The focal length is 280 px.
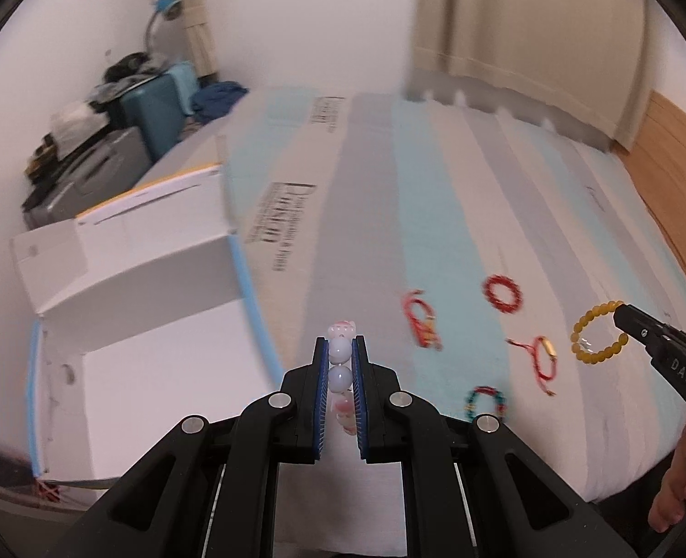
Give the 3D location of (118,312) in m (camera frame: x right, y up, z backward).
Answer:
(-0.312, -0.046, -0.298)

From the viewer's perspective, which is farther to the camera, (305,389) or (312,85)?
(312,85)

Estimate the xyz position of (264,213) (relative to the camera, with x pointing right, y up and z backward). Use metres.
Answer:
(-0.154, 0.130, -0.530)

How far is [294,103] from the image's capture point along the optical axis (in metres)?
0.90

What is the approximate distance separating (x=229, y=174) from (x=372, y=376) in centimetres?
67.9

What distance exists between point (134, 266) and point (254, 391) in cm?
21.3

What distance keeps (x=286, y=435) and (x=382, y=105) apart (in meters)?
1.10

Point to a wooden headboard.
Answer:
[670,163]

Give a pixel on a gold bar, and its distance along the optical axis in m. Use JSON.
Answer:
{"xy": [551, 348], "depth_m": 0.347}

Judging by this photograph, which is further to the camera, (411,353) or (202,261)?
(411,353)

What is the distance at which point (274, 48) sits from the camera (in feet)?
2.80

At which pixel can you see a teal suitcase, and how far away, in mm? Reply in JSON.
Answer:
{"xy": [163, 99], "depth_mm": 696}

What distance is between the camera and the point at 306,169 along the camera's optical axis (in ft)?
2.11

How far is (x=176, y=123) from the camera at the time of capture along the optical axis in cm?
80.6

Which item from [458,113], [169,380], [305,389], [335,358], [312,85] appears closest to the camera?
[305,389]

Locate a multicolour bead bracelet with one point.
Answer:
(485, 400)

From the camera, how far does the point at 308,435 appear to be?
6.8cm

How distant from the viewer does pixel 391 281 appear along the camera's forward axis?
16.81 inches

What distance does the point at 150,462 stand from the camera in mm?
47

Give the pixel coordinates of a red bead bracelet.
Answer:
(501,292)

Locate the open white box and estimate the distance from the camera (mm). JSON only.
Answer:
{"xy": [158, 346], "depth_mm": 336}

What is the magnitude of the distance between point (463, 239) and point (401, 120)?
58.8 cm

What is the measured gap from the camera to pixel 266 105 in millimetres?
893
